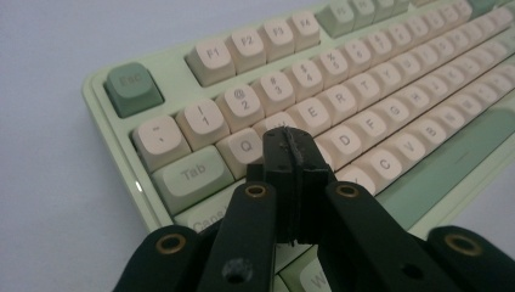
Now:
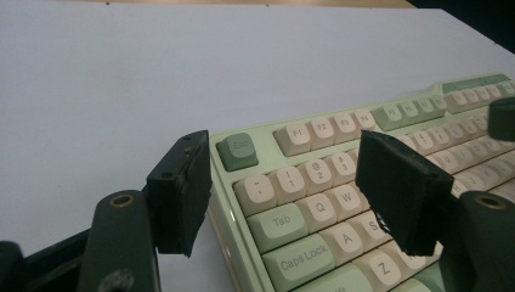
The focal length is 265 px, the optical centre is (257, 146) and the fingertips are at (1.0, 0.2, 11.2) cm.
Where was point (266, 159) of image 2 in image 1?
[176, 94]
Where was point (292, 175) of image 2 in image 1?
[206, 111]
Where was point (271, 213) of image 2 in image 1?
[180, 164]
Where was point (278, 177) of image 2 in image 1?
[187, 116]
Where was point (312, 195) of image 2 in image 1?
[238, 131]
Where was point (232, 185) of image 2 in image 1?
[129, 135]
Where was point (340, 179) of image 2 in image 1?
[274, 105]
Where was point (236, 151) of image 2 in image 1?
[124, 89]
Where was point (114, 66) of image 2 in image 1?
out of view
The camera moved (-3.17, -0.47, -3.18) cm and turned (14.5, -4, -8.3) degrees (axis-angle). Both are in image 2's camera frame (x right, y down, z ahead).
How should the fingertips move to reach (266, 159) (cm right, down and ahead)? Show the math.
In image 1: (176, 94)
Lens distortion: small
With the camera's turn undone = (176, 94) rotated by (-14.5, 4, 8.3) degrees = (201, 152)
Parallax in x = 201 − 266 = -65 px
Pixels from centre = 201 − 257 = -56 px
Depth = (focal length × move right − pixels from centre × move ahead) ÷ parallax = (265 × (-3.17) − (-56) × (-3.18)) ÷ (-65) = (-840.05 − 178.08) ÷ (-65) = -1018.13 ÷ (-65) = 15.7 cm
Right of the camera = (x − centre x) × depth ÷ focal length = (266 − 257) × 15.7 ÷ 265 = 0.5 cm
Down from the camera = (y − centre y) × depth ÷ focal length = (159 − 146) × 15.7 ÷ 265 = 0.8 cm
Offset = (right, down, depth) − fingertips = (0.5, 0.8, 15.7) − (1.0, 0.2, 11.2) = (-0.5, 0.6, 4.5) cm
Between the fingers? no
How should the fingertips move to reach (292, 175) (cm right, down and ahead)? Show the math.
In image 1: (206, 111)
Lens distortion: small
With the camera's turn undone = (206, 111) rotated by (-14.5, 4, 8.3) degrees = (226, 173)
Parallax in x = 226 − 292 = -66 px
Pixels from centre = 226 − 257 = -31 px
Depth = (focal length × move right − pixels from centre × move ahead) ÷ parallax = (265 × (-3.17) − (-31) × (-3.18)) ÷ (-66) = (-840.05 − 98.58) ÷ (-66) = -938.63 ÷ (-66) = 14.2 cm
Right of the camera = (x − centre x) × depth ÷ focal length = (292 − 257) × 14.2 ÷ 265 = 1.9 cm
Down from the camera = (y − centre y) × depth ÷ focal length = (175 − 146) × 14.2 ÷ 265 = 1.6 cm
Offset = (right, down, depth) − fingertips = (1.9, 1.6, 14.2) − (1.0, 0.2, 11.2) = (0.9, 1.4, 3.0) cm
Between the fingers? no
